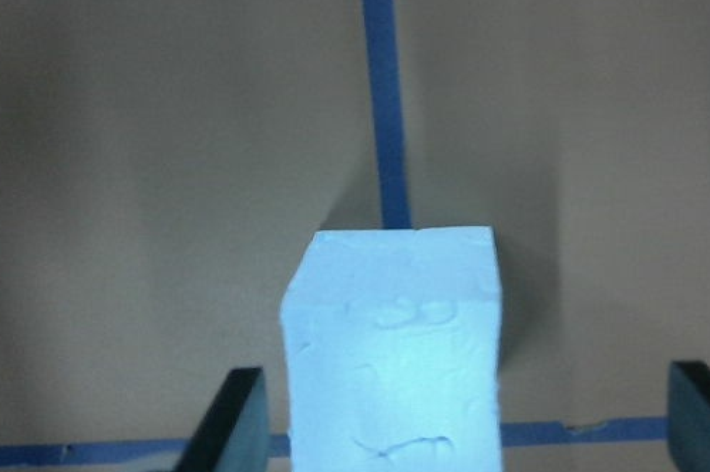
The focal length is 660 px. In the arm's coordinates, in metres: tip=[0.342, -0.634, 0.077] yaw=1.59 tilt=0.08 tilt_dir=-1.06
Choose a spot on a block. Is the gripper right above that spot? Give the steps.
Block: pixel (390, 312)
Where the gripper would land: (462, 350)
Gap right in the image ≈ -0.019 m
Gap up in the image ≈ 0.010 m
Image right, in the arm's axes = (cos(yaw), sin(yaw)) = (cos(1.59), sin(1.59)) = (-0.019, 1.000)
Image up, in the arm's axes = (-sin(yaw), cos(yaw)) = (-1.000, -0.019)
Move = gap right * image right + gap up * image up = -0.019 * (-0.019, 1.000) + 0.010 * (-1.000, -0.019) = (-0.010, -0.019) m
New position = tip + move = (0.342, -0.634) + (-0.010, -0.019) = (0.332, -0.653) m
Distance to move = sqrt((-0.010)^2 + (-0.019)^2) = 0.021 m
Lined up (within 0.02 m)? 0.021 >= 0.02, so no
